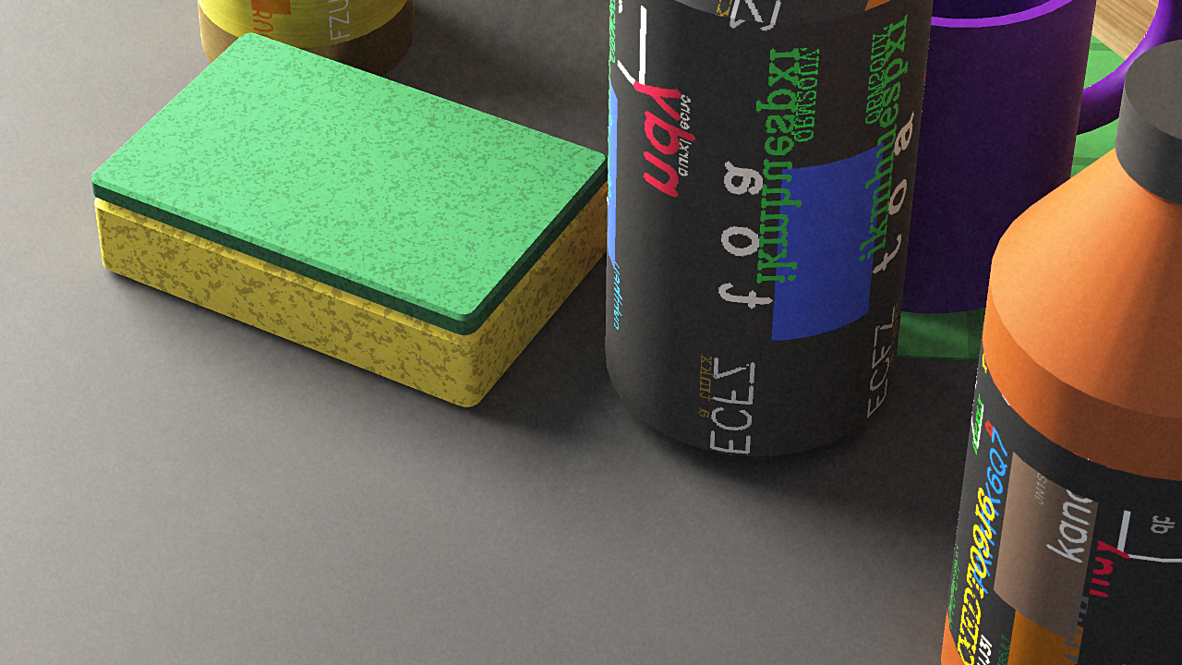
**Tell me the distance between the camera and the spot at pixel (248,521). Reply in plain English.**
The distance between the camera and the spot at pixel (248,521) comes out to 24.1 inches.

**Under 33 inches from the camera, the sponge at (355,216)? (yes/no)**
Yes

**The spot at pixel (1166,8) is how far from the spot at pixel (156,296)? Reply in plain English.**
A straight line from the spot at pixel (156,296) to the spot at pixel (1166,8) would be 9.5 inches long.

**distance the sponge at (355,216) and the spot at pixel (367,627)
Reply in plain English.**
The distance from the sponge at (355,216) to the spot at pixel (367,627) is 3.9 inches.

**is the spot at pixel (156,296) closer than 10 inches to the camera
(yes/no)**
No

